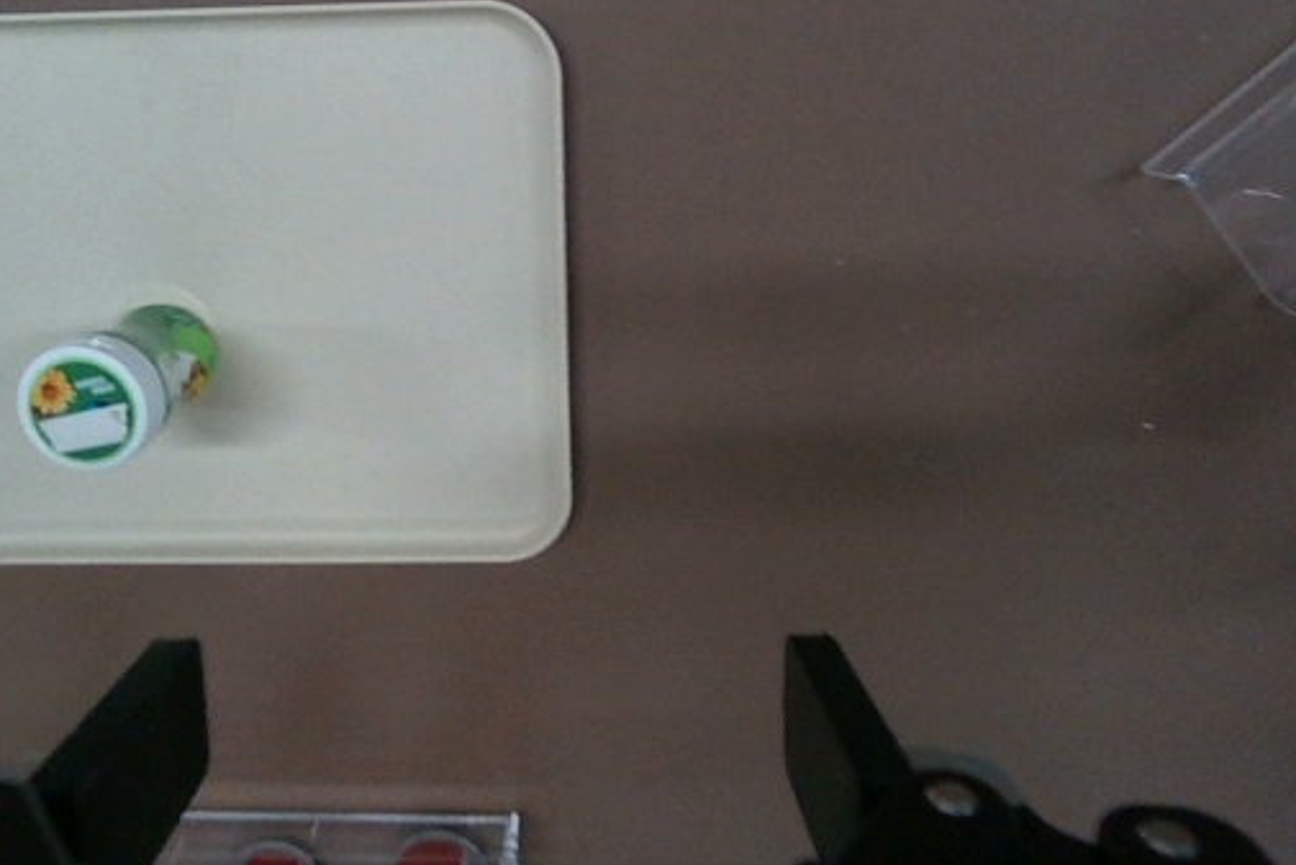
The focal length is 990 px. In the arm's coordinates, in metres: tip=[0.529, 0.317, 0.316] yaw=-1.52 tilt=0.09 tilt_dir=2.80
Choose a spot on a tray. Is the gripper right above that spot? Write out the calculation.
Tray: at (329, 180)
Going straight down, the gripper lands at: (567, 272)
Error right in the image: about -0.111 m
Error up in the image: about 0.046 m
Image right, in the arm's axes = (cos(yaw), sin(yaw)) = (cos(-1.52), sin(-1.52)) = (0.051, -0.999)
Image up, in the arm's axes = (-sin(yaw), cos(yaw)) = (0.999, 0.051)
Move = error right * image right + error up * image up = -0.111 * (0.051, -0.999) + 0.046 * (0.999, 0.051) = (0.040, 0.113) m
New position = tip + move = (0.529, 0.317) + (0.040, 0.113) = (0.569, 0.430) m
Distance to move = sqrt(0.040^2 + 0.113^2) = 0.120 m
Lined up (within 0.02 m)? 0.120 >= 0.02, so no
